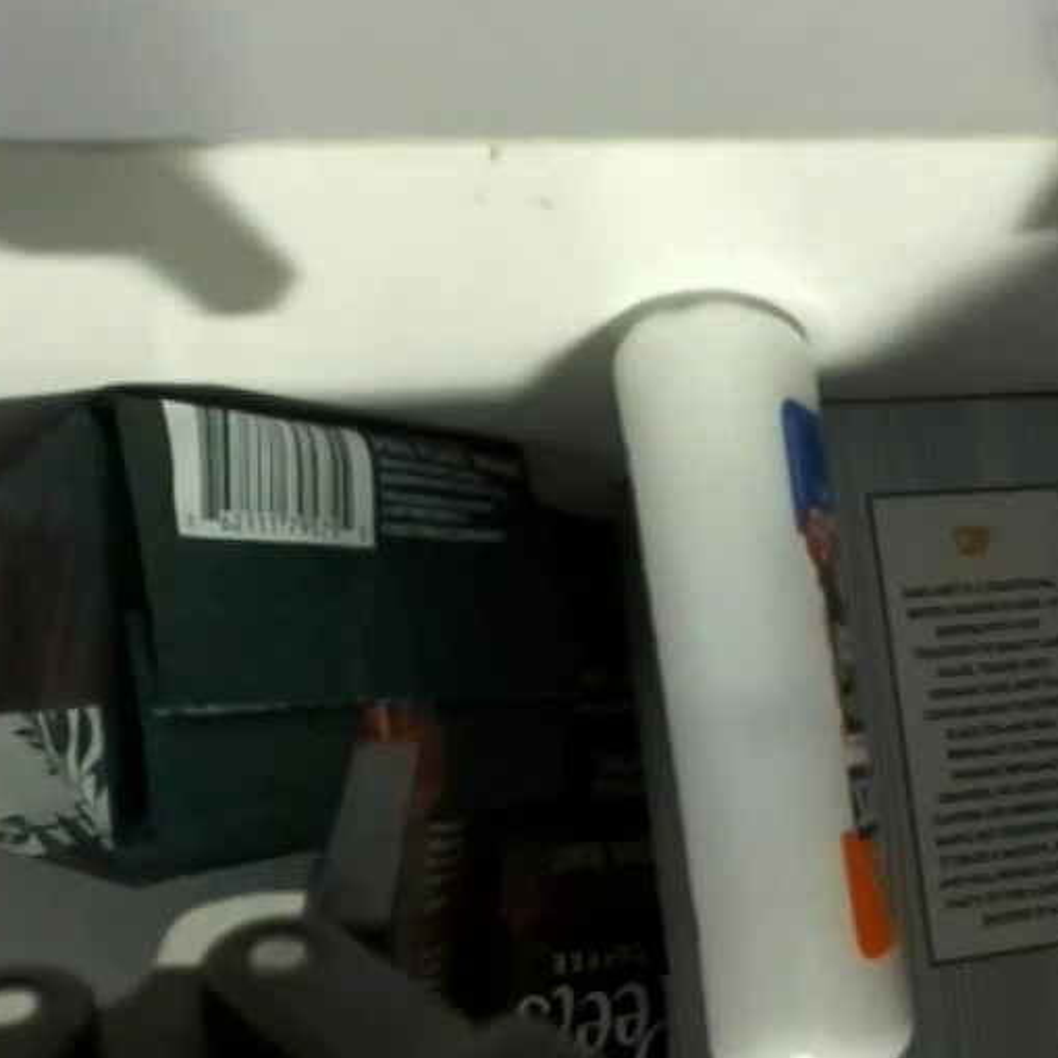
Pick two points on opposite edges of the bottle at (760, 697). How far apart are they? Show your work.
Physical size ≈ 2.3 cm
Opposite edges: (663, 711), (836, 687)
Size in pixels = √((836 - 663)² + (711 - 687)²) = 175 px
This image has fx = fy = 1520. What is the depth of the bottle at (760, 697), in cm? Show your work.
Distance from the camera = focal length · physical size / size in pixels = 1520 · 2.3 / 175 = 20.0 cm
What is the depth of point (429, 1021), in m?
0.104
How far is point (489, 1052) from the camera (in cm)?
9.5
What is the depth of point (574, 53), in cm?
14.1
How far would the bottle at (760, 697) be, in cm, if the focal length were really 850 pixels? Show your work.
Distance from the camera = focal length · physical size / size in pixels = 850 · 2.3 / 175 = 11.2 cm
